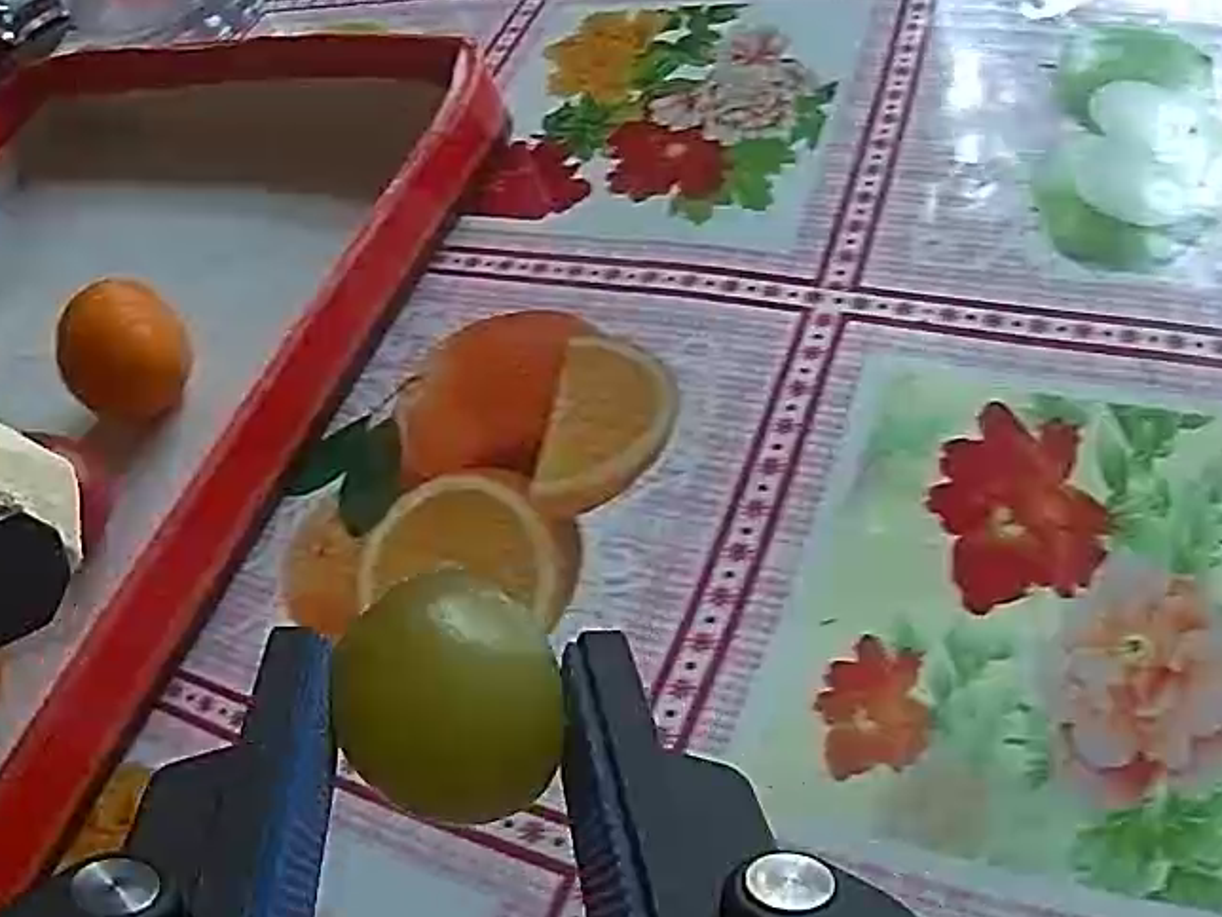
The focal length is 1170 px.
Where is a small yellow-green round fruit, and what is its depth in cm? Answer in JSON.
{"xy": [444, 669], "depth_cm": 11.0}
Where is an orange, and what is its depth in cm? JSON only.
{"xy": [118, 344], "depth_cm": 26.8}
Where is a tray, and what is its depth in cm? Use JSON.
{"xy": [276, 181], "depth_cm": 33.5}
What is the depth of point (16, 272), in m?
0.361
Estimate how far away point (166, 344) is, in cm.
27.2
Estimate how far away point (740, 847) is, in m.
0.082
